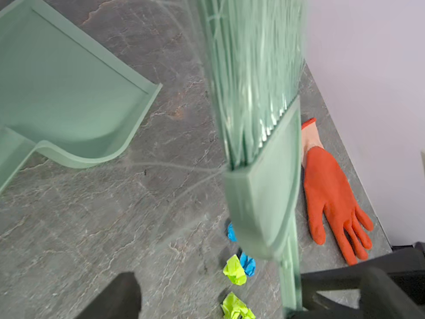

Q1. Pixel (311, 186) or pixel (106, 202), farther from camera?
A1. pixel (311, 186)

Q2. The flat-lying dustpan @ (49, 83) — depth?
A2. 280 millimeters

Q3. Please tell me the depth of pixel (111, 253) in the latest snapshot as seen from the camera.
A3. 280 millimeters

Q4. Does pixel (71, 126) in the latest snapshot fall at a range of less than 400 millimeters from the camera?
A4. yes

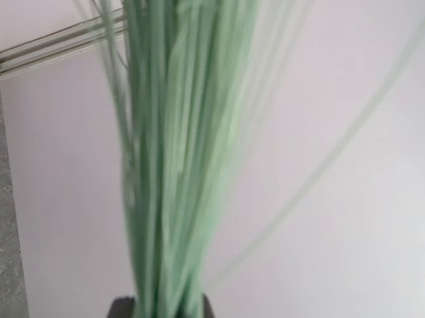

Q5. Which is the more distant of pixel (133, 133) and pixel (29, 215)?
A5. pixel (29, 215)

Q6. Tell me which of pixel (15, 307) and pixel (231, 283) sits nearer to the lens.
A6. pixel (15, 307)

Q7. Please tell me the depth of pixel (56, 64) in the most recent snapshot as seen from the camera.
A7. 695 millimeters

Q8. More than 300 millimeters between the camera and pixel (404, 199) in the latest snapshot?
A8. yes

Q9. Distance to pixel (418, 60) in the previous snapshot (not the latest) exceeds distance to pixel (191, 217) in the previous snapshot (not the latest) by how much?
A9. 116 millimeters

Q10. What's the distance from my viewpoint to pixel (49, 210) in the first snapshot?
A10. 262 millimeters

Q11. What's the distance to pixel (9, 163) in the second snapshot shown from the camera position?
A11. 678 millimeters

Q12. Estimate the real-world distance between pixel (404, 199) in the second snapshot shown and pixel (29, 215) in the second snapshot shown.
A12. 574 millimeters

